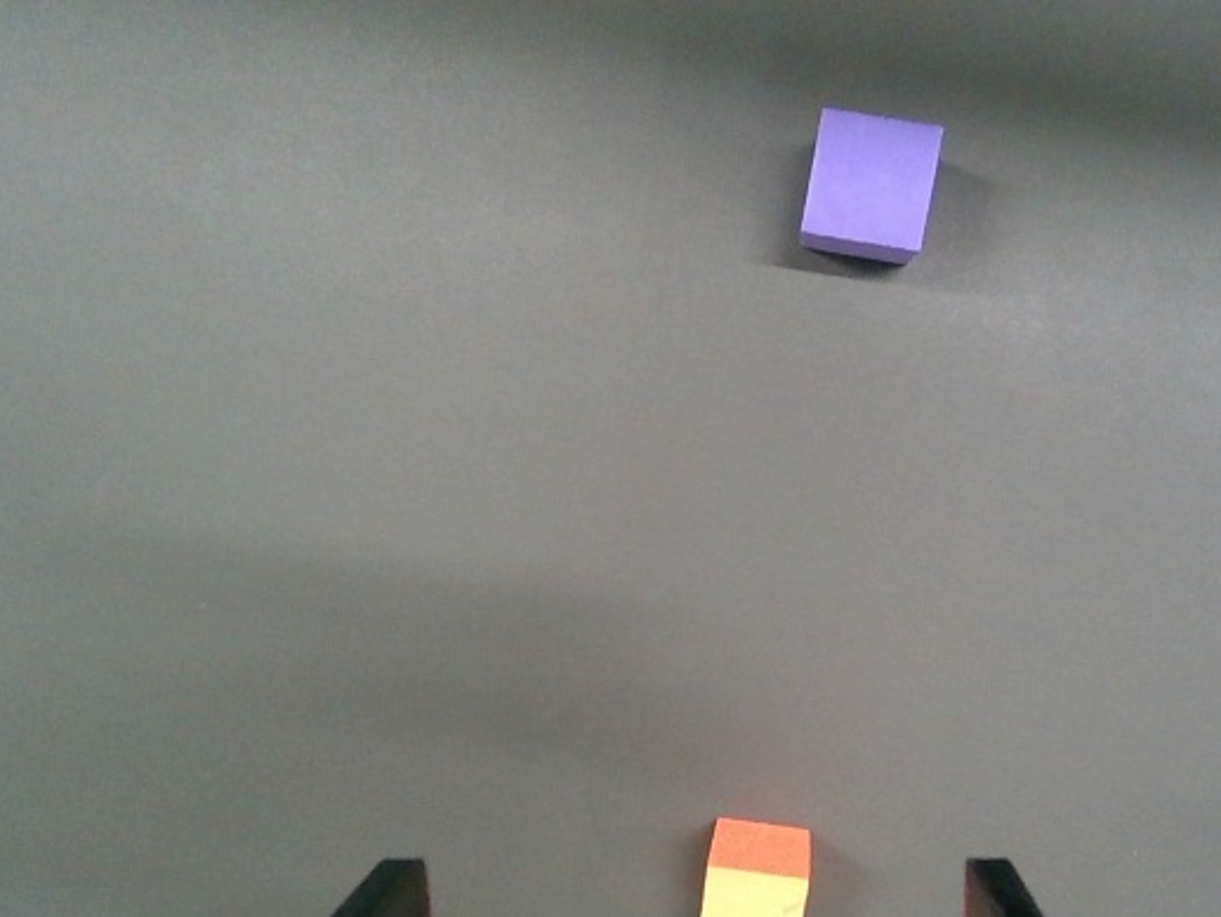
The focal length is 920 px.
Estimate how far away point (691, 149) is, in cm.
50.9
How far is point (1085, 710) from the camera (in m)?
0.56
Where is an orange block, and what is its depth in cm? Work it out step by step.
Location: (755, 896)
Edge pixels: (704, 887), (806, 902)
Apparent span = √((806 - 704)² + (902 - 887)²) = 103 px
Real span ≈ 6.1 cm
Depth = focal length · real span / apparent span = 920 · 6.1 / 103 = 54.5 cm
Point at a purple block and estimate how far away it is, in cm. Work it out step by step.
Location: (875, 180)
Edge pixels: (810, 176), (933, 199)
Apparent span = √((933 - 810)² + (199 - 176)²) = 125 px
Real span ≈ 6.4 cm
Depth = focal length · real span / apparent span = 920 · 6.4 / 125 = 47.1 cm
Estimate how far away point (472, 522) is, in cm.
56.0
